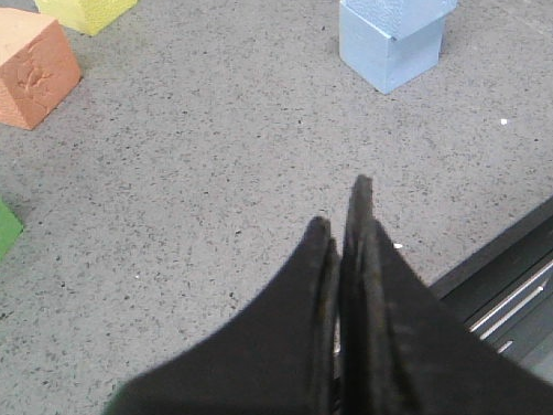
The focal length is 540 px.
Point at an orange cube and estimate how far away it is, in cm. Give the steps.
Position in the image: (36, 64)
Endpoints: (39, 14), (39, 123)
Apparent size = 123 - 14 = 109 px
Real size ≈ 8.0 cm
Depth = focal length · real size / apparent size = 540 · 8.0 / 109 = 39.6 cm
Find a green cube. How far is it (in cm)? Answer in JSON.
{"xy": [10, 229], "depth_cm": 33.8}
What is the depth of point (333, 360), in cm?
9.8
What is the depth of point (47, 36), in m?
0.397
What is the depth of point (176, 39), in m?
0.479
